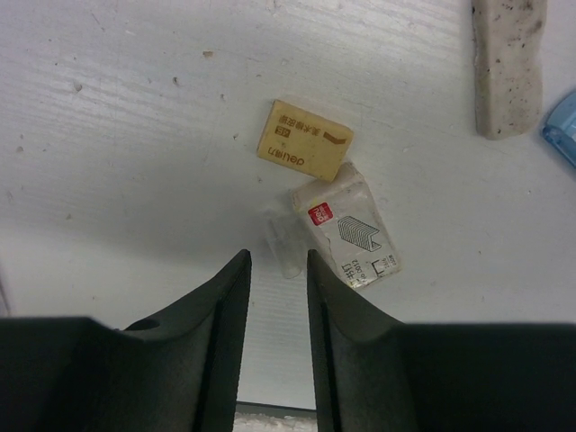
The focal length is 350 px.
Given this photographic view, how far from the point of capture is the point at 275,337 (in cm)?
19.0

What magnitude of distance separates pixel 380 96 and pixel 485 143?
0.172 ft

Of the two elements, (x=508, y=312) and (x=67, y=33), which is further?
(x=508, y=312)

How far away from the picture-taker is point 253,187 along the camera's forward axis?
0.151 m

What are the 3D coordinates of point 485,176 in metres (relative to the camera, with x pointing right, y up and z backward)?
(0.086, 0.019, -0.157)

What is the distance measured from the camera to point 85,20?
0.120 meters

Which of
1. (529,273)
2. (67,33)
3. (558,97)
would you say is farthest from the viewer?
(529,273)

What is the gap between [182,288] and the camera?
0.562 ft

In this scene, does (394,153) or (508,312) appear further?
(508,312)

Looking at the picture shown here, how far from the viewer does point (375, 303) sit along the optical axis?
0.605 ft

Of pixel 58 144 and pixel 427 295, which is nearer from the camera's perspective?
pixel 58 144

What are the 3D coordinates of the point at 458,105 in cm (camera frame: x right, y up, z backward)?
(6.7, 4.6, -14.2)

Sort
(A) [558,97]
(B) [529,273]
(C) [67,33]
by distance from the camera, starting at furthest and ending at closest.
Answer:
1. (B) [529,273]
2. (A) [558,97]
3. (C) [67,33]

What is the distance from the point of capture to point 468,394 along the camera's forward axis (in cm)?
3.5

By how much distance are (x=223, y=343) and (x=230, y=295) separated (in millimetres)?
15

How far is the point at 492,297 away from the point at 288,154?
0.140m

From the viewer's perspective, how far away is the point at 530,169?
6.18 inches

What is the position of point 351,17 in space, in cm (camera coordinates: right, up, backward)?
(2.1, 7.2, -12.5)

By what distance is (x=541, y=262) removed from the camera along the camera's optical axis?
18.1 centimetres

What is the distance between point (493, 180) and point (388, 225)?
0.168 feet

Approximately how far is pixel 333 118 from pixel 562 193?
0.383 ft

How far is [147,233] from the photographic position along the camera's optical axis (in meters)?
0.157
